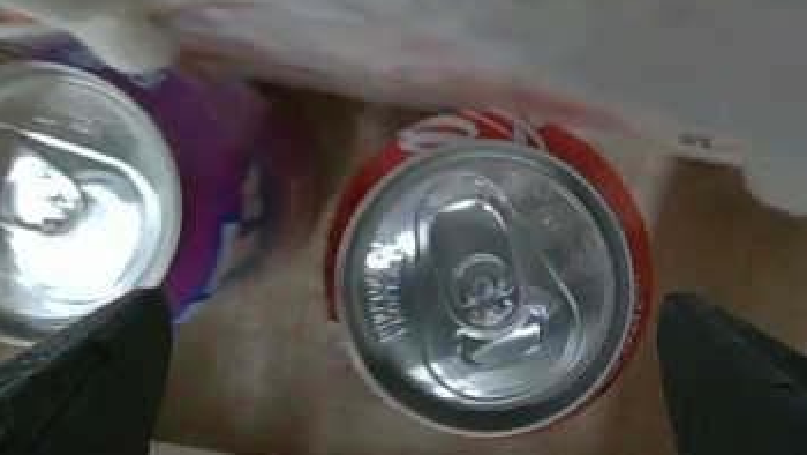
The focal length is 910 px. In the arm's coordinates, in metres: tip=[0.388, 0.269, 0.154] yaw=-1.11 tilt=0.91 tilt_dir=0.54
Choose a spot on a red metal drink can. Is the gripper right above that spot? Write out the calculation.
Red metal drink can: pixel (487, 255)
Going straight down, the gripper lands at: (424, 297)
Gap right in the picture: about 0.011 m
Gap up in the picture: about 0.008 m
Picture right, in the arm's axes = (cos(yaw), sin(yaw)) = (cos(-1.11), sin(-1.11)) = (0.445, -0.896)
Picture up, in the arm's axes = (-sin(yaw), cos(yaw)) = (0.896, 0.445)
Move = gap right * picture right + gap up * picture up = 0.011 * (0.445, -0.896) + 0.008 * (0.896, 0.445) = (0.012, -0.006) m
Goal = tip + move = (0.388, 0.269) + (0.012, -0.006) = (0.400, 0.263) m
Distance to move = sqrt(0.012^2 + (-0.006)^2) = 0.013 m
Lined up (within 0.02 m)? 0.013 < 0.02, so yes
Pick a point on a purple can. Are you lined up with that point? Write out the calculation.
Purple can: pixel (72, 185)
Going straight down, the gripper lands at: (424, 297)
Gap right in the picture: about -0.067 m
Gap up in the picture: about 0.020 m
Picture right, in the arm's axes = (cos(yaw), sin(yaw)) = (cos(-1.11), sin(-1.11)) = (0.445, -0.896)
Picture up, in the arm's axes = (-sin(yaw), cos(yaw)) = (0.896, 0.445)
Move = gap right * picture right + gap up * picture up = -0.067 * (0.445, -0.896) + 0.020 * (0.896, 0.445) = (-0.012, 0.069) m
Goal = tip + move = (0.388, 0.269) + (-0.012, 0.069) = (0.376, 0.338) m
Distance to move = sqrt((-0.012)^2 + 0.069^2) = 0.070 m
Lined up (within 0.02 m)? 0.070 >= 0.02, so no
